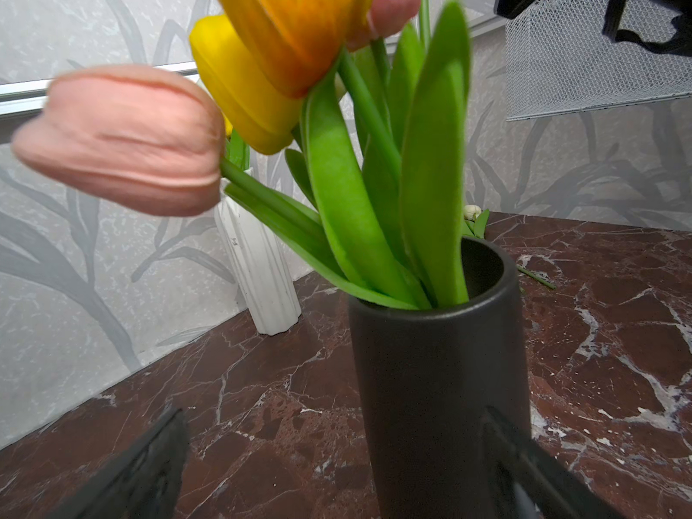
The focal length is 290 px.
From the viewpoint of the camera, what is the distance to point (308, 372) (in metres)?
0.392

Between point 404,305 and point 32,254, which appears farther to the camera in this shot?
point 32,254

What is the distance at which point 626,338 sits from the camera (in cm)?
33.7

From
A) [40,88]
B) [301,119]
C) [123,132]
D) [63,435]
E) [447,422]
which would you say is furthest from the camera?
[63,435]

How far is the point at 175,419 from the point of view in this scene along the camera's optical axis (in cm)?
8.6

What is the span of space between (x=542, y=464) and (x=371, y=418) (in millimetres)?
76

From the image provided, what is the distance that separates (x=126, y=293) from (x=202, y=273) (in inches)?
4.86

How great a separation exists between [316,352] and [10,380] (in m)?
0.453

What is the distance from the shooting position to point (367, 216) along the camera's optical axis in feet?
0.315

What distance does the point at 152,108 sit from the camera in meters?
0.066

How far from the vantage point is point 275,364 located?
0.416m

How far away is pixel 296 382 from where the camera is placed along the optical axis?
378 mm

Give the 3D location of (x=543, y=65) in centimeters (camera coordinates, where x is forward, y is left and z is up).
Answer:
(52.8, -34.9, 32.1)

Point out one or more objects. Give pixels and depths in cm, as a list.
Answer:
- white ribbed ceramic vase (257, 269): 42.8 cm

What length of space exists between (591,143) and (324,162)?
2.311 feet

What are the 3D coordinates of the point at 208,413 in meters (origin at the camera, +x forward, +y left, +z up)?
(0.364, 0.176, -0.184)

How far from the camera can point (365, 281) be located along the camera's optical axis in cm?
10.6
